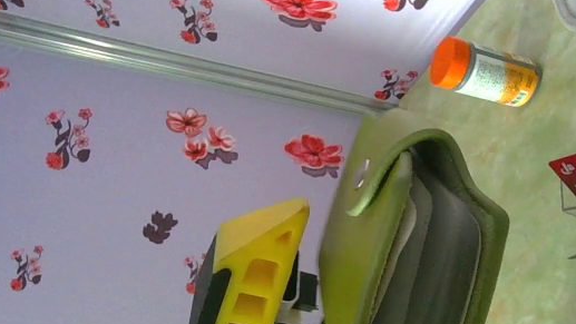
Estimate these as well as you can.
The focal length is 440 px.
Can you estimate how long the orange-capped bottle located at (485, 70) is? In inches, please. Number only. 4.6
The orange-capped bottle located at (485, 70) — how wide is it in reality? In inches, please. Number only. 2.0
